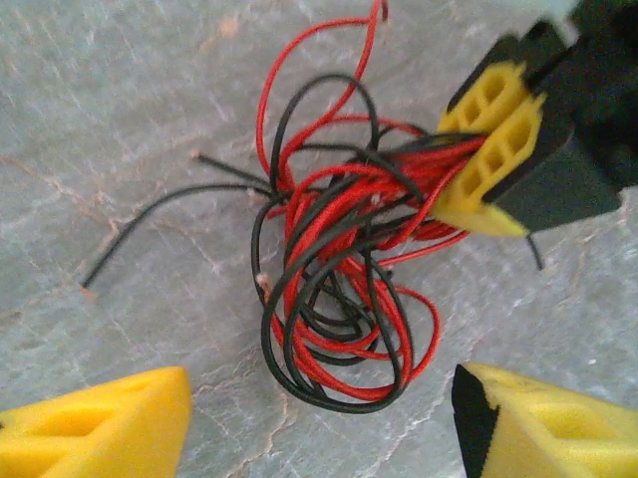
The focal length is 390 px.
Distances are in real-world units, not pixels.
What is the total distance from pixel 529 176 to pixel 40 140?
0.221m

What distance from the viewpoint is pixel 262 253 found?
204 millimetres

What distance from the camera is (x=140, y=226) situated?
193 millimetres

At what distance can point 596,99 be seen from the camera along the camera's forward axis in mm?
111

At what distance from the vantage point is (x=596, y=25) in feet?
0.383

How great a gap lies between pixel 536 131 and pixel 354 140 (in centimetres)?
13.3

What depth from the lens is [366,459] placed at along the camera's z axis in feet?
0.589

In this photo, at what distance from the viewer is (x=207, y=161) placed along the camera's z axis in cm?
21.5

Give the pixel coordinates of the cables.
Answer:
(339, 279)

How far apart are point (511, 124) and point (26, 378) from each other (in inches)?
8.27

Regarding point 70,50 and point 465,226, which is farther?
point 70,50

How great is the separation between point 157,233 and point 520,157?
16.2cm

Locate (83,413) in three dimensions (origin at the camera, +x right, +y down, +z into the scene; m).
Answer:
(-0.043, 0.033, 0.073)

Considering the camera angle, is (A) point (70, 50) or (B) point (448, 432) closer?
(B) point (448, 432)

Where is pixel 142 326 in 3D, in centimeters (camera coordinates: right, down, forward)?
(-7.8, 3.9, 17.6)

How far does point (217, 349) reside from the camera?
0.181 metres

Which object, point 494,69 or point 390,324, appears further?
point 390,324

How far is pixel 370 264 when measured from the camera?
171mm
